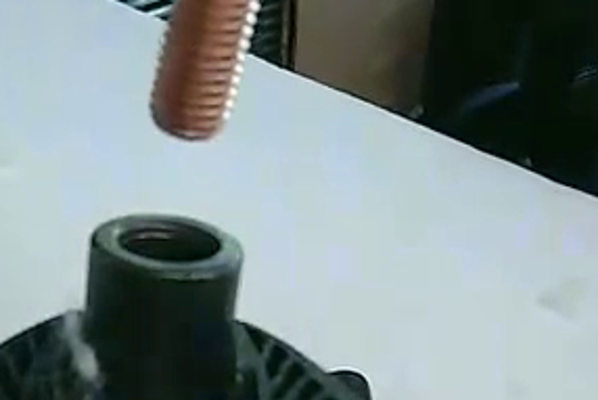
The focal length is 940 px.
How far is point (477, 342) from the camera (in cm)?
33.9
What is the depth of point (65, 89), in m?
0.463
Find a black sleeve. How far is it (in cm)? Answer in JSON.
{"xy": [159, 338], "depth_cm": 12.1}
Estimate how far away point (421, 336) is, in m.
0.338
